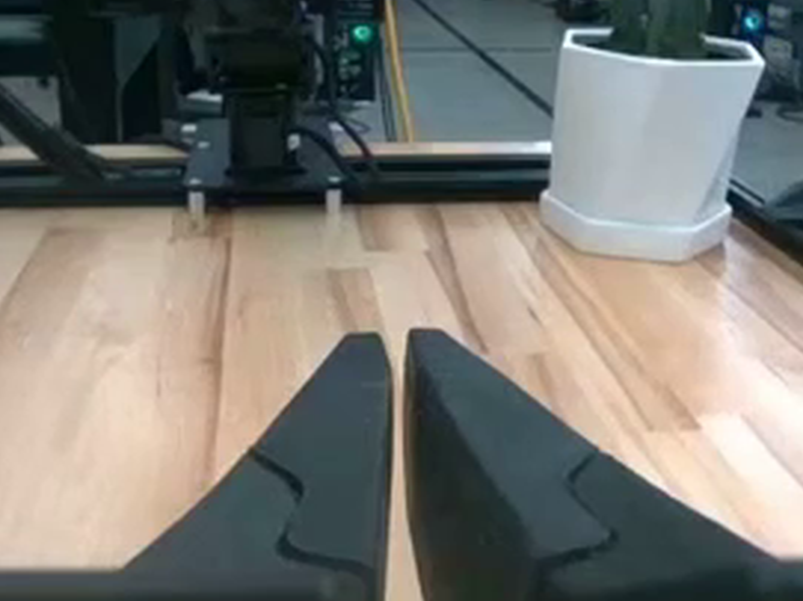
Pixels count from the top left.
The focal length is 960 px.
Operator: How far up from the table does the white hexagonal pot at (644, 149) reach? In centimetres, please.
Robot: Roughly 12.7 cm
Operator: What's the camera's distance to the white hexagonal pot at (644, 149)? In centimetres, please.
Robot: Roughly 63.1 cm
